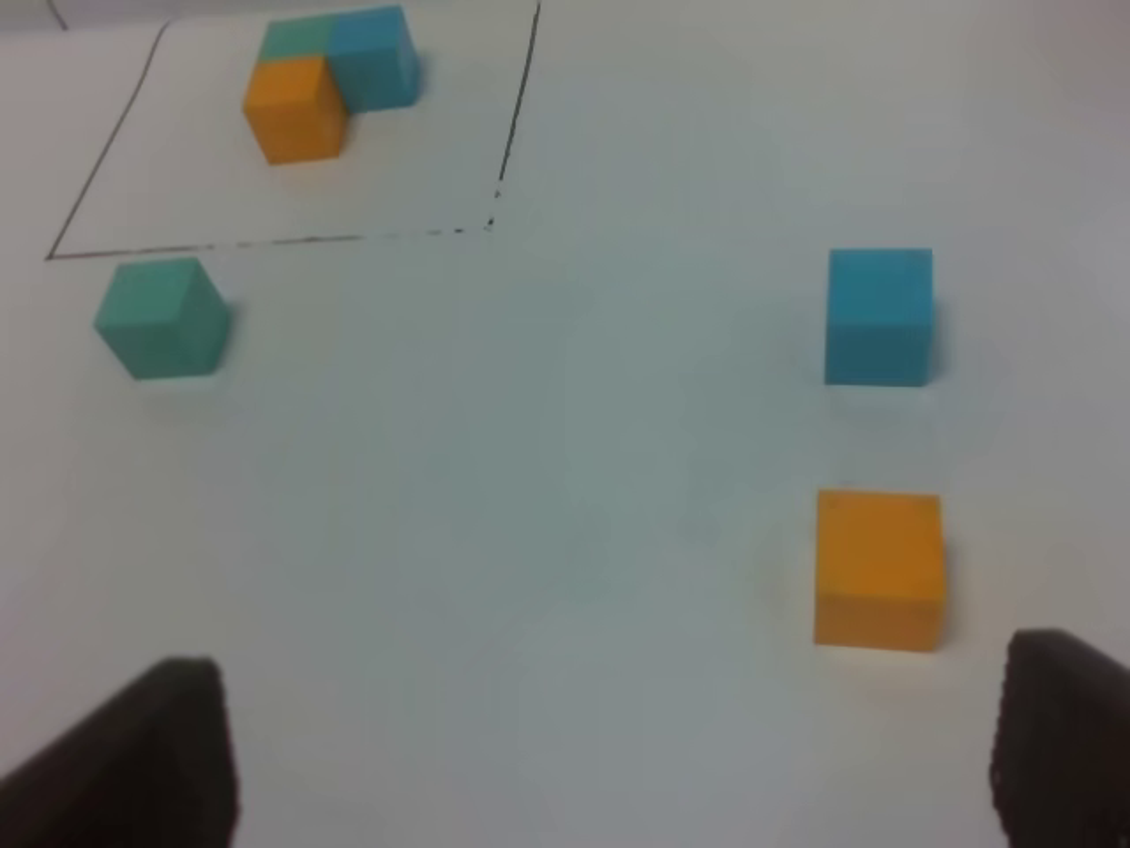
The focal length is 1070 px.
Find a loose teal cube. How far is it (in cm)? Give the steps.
Pixel: (161, 317)
Opposite edges: (94, 322), (230, 315)
Apparent span = √((230 − 94)² + (322 − 315)²) = 136 px
Physical span ≈ 6.0 cm
Depth = focal length × physical span / apparent span = 1070 × 6.0 / 136 = 47.2 cm
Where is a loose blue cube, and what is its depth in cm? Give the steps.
Pixel: (878, 317)
Opposite edges: (879, 249), (879, 386)
Apparent span = 386 − 249 = 137 px
Physical span ≈ 5.5 cm
Depth = focal length × physical span / apparent span = 1070 × 5.5 / 137 = 43.0 cm
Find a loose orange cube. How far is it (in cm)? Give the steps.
Pixel: (878, 567)
Opposite edges: (879, 648), (882, 493)
Apparent span = √((882 − 879)² + (648 − 493)²) = 155 px
Physical span ≈ 5.3 cm
Depth = focal length × physical span / apparent span = 1070 × 5.3 / 155 = 36.6 cm
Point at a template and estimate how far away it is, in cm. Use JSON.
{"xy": [327, 82], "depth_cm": 57.8}
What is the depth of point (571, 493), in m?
0.432
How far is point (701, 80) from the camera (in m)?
0.585
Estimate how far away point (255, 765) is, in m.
0.380
